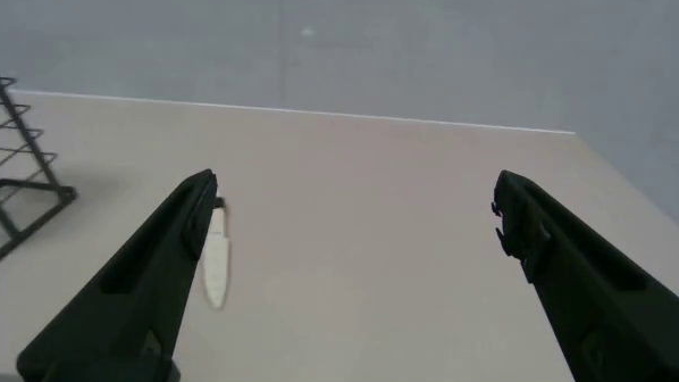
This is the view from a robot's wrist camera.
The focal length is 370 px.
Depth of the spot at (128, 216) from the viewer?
Roughly 45.1 centimeters

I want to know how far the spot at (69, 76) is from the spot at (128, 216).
Roughly 53.2 centimeters

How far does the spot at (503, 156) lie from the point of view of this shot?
Roughly 64.5 centimeters

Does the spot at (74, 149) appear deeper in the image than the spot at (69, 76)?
No

